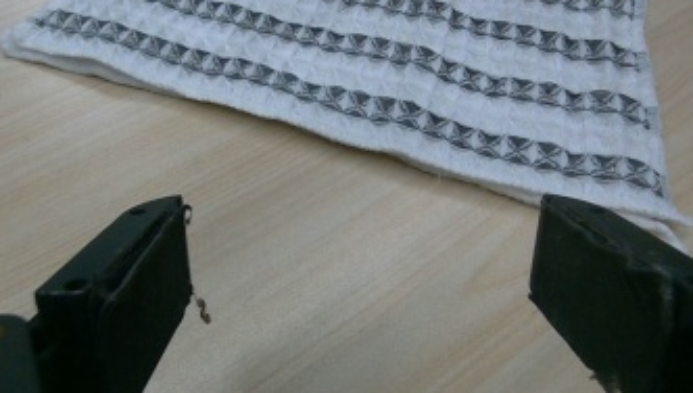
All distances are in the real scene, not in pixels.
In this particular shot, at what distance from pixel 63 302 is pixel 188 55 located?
15.9 centimetres

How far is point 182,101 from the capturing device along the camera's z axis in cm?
18.4

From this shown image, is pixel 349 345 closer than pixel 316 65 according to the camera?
Yes

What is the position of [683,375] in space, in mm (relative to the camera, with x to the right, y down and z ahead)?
(48, 25, 67)

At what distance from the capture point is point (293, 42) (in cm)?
19.7

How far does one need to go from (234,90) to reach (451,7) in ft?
0.342

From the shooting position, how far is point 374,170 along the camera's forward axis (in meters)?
0.163

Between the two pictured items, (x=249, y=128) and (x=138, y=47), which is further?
(x=138, y=47)

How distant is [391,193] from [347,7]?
0.101 metres

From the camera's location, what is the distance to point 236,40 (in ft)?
0.656

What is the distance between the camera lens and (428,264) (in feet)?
0.470

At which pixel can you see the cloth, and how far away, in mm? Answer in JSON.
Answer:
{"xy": [374, 70], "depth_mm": 185}

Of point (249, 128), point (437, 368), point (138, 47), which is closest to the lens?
point (437, 368)

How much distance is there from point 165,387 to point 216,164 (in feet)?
0.254

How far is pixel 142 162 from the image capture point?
0.168 m

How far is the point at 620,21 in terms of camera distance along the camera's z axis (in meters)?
0.195

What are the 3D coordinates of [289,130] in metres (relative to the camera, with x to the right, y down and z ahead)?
(-0.022, -0.025, 0.173)

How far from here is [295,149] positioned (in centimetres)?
16.9
